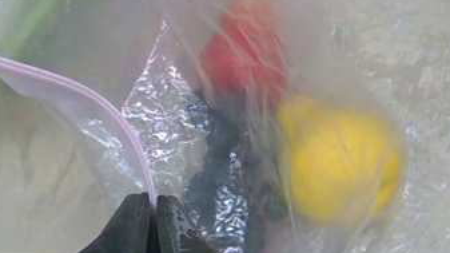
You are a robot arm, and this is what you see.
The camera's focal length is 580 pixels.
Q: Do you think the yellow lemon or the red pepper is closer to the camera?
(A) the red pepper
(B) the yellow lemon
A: B
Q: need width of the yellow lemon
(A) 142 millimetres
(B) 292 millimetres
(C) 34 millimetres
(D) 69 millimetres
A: D
